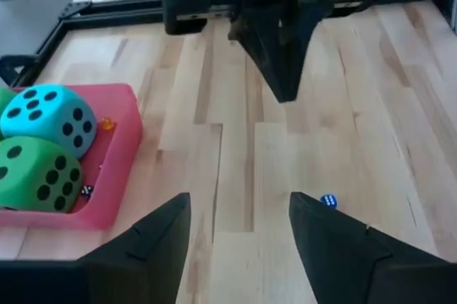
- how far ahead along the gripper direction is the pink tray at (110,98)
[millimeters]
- approximately 286mm
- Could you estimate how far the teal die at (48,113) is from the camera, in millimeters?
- approximately 324mm
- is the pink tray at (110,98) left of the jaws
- yes
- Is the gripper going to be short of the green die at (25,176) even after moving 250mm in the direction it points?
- no
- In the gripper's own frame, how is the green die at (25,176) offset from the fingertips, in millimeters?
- 205mm left, then 60mm down, then 154mm forward
